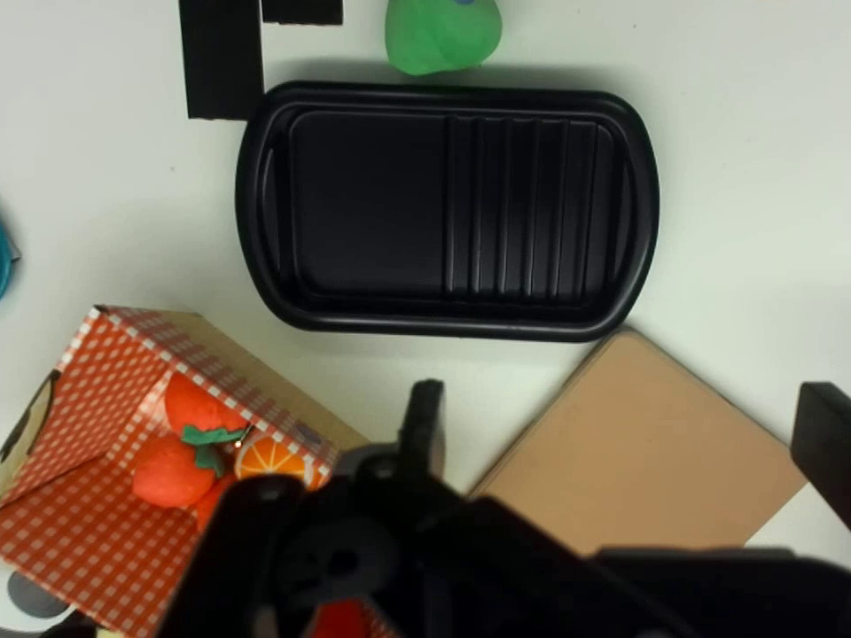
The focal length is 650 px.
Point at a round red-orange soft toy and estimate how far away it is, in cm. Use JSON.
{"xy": [171, 481], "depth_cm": 42.1}
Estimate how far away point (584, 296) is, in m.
0.432
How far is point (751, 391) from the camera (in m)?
0.450
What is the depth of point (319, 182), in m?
0.419
